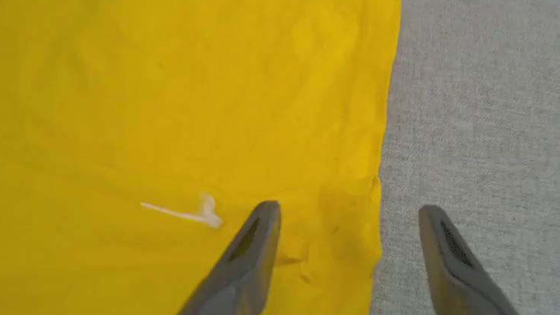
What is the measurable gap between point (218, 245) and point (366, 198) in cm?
5.3

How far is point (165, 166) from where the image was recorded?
5.78 inches

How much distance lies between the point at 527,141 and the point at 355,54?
80 millimetres

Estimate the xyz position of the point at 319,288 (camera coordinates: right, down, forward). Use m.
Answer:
(0.013, 0.043, 0.120)

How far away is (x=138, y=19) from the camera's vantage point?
181 mm

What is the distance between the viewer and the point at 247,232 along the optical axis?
0.096 m

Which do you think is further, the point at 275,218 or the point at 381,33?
the point at 381,33

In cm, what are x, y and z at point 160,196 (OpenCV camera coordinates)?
(-4.2, 1.4, 14.0)

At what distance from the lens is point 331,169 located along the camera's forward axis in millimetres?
138

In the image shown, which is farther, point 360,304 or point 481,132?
point 481,132

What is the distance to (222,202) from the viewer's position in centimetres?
13.8

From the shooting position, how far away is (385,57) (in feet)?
0.515

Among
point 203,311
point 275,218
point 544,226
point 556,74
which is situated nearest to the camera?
point 203,311

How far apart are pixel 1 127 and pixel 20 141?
0.012 metres

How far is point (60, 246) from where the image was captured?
0.135m

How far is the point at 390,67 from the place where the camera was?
0.155 meters

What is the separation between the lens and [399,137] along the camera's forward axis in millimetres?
144

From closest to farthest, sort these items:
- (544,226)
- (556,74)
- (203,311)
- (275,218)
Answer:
1. (203,311)
2. (275,218)
3. (544,226)
4. (556,74)

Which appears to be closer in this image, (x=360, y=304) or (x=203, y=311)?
(x=203, y=311)

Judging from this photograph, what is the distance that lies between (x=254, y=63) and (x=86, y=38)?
0.249ft

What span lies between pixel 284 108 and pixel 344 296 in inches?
2.99

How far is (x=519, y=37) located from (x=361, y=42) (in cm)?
7.5

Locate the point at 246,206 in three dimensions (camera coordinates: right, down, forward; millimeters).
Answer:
(-11, 18, 136)
